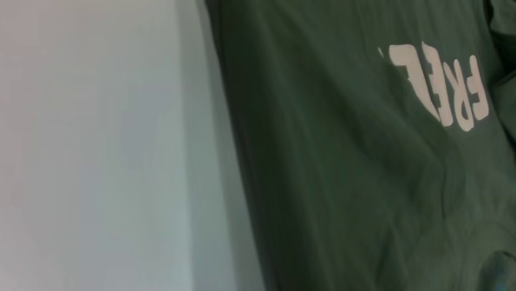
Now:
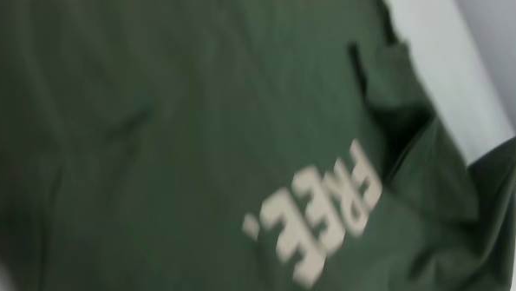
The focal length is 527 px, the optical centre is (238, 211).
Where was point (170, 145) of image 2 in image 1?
out of view
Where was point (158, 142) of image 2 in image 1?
out of view
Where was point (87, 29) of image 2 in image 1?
out of view
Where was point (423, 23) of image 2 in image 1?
out of view
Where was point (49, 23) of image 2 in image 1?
out of view
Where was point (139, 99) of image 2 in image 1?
out of view
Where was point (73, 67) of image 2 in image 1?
out of view
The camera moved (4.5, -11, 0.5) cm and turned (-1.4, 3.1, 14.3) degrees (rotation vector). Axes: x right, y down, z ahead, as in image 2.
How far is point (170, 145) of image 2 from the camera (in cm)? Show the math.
In image 1: out of view, so can't triangulate
Estimated depth ≈ 26.6 cm
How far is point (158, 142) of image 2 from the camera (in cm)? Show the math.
In image 1: out of view, so can't triangulate
Estimated depth ≈ 26.0 cm
